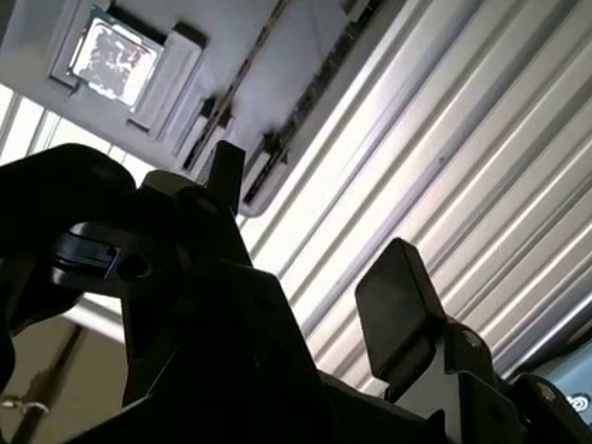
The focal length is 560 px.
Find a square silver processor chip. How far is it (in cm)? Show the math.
Position in the image: (113, 61)
Edges: (80, 43), (148, 77)
Apparent size = √((148 - 80)² + (77 - 43)²) = 76 px
Physical size ≈ 3.5 cm
Depth = focal length × physical size / apparent size = 560 × 3.5 / 76 = 25.8 cm
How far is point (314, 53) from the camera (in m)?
0.278
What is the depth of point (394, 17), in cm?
27.2
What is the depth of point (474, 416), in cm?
8.6
